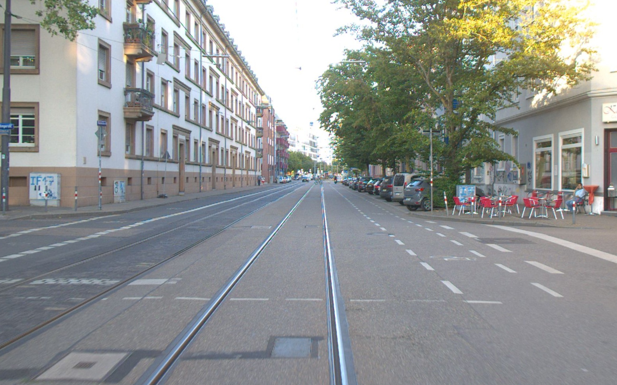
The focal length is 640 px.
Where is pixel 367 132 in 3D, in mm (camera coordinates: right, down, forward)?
(4861, -4739, 52538)

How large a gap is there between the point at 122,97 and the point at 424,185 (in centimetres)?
1627

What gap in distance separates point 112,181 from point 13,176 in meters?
5.61

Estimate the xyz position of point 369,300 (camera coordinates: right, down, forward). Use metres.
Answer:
(0.75, 1.27, 7.88)

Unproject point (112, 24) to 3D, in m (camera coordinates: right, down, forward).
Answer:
(-9.74, -7.98, 32.03)

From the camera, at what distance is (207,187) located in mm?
59084

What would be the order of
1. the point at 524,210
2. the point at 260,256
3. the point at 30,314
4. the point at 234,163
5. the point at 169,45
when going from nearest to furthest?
1. the point at 30,314
2. the point at 260,256
3. the point at 524,210
4. the point at 169,45
5. the point at 234,163

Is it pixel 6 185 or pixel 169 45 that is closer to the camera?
pixel 6 185

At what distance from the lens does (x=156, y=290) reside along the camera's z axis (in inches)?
340

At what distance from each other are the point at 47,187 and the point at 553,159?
21.6m

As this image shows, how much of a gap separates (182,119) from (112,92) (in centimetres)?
1611

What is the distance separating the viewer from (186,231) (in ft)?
59.3

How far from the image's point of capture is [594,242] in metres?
15.2

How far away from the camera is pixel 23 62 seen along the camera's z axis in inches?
1102

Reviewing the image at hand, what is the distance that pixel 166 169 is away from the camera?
142ft

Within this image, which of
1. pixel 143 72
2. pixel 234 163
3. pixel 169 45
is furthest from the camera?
pixel 234 163

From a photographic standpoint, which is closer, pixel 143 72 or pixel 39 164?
pixel 39 164

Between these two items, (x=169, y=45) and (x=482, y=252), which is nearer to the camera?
(x=482, y=252)

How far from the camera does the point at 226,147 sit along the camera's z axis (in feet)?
230

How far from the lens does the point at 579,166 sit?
27.4 metres

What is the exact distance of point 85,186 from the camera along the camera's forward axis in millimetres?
28614

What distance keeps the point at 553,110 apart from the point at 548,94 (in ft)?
3.13

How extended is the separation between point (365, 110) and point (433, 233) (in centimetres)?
2758
